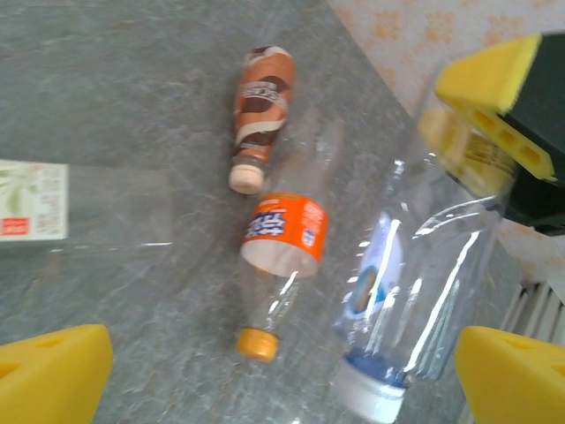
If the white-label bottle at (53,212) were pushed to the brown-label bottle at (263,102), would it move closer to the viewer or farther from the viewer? farther
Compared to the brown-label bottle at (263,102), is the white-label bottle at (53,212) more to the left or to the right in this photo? left
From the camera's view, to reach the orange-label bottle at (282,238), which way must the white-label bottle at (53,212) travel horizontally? right
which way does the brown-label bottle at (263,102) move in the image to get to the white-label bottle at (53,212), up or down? down
